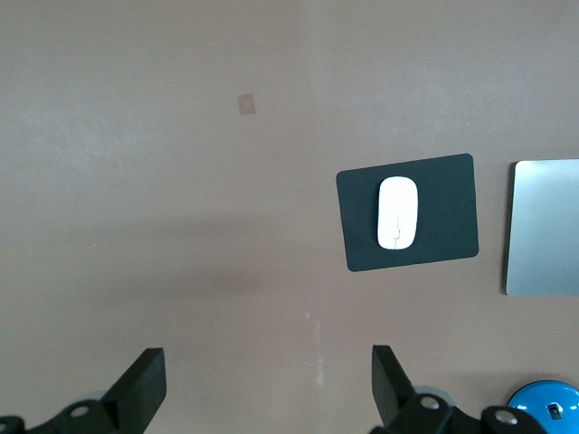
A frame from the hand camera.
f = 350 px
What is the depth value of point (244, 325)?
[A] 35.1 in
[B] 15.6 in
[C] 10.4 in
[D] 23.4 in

[D] 23.4 in

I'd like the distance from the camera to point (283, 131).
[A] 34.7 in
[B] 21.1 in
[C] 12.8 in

[B] 21.1 in

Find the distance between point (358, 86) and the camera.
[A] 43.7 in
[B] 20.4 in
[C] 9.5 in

[B] 20.4 in

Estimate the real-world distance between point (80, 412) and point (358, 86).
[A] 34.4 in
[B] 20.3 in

[B] 20.3 in

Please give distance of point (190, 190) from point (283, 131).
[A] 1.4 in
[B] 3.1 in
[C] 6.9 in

[C] 6.9 in

